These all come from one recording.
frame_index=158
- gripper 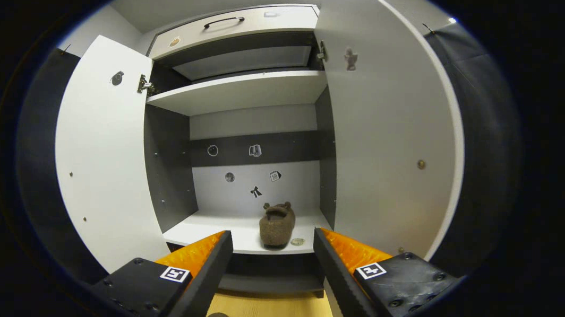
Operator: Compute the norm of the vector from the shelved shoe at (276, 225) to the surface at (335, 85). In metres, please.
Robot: 0.356 meters.
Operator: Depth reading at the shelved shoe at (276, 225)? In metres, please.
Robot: 0.356 meters.
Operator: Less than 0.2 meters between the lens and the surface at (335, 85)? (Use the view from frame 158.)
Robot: No.
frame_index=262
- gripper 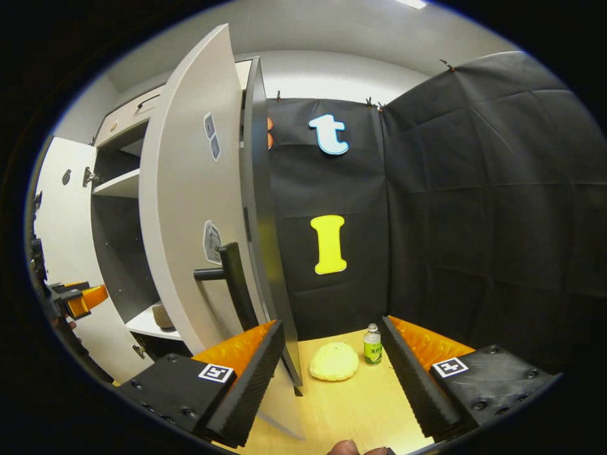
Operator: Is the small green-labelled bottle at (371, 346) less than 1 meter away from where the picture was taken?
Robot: Yes.
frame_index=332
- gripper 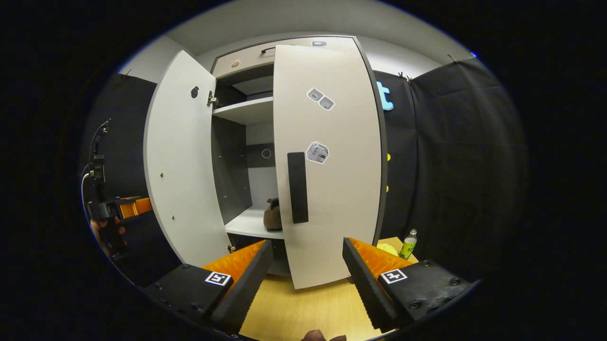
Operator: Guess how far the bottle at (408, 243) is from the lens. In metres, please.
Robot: 0.517 meters.
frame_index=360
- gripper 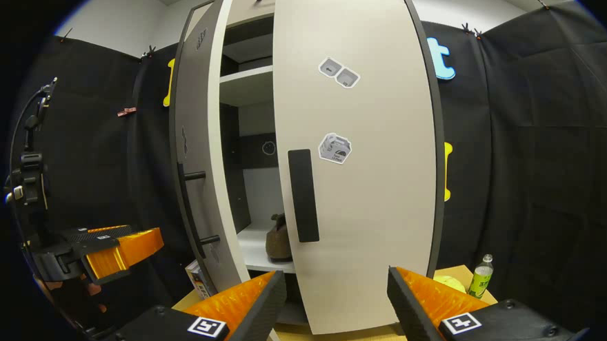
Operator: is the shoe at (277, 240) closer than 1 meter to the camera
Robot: Yes.
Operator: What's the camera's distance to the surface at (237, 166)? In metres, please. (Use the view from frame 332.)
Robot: 0.600 meters.
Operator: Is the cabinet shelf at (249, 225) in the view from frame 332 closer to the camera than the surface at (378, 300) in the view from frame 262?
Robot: Yes.
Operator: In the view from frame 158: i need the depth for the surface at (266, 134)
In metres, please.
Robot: 0.623 meters.
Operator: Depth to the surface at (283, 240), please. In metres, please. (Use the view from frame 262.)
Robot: 0.945 meters.
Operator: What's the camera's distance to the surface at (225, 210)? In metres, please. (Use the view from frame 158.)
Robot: 0.635 meters.
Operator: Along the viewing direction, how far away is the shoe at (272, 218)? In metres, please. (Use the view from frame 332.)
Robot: 0.437 meters.
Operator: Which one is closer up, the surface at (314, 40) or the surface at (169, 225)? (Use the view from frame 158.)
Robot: The surface at (314, 40).
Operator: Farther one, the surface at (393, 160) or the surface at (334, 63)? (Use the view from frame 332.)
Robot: The surface at (393, 160).
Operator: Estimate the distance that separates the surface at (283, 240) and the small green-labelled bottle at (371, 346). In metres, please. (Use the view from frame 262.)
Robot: 0.633 meters.
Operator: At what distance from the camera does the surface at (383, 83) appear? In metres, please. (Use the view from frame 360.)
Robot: 0.310 meters.
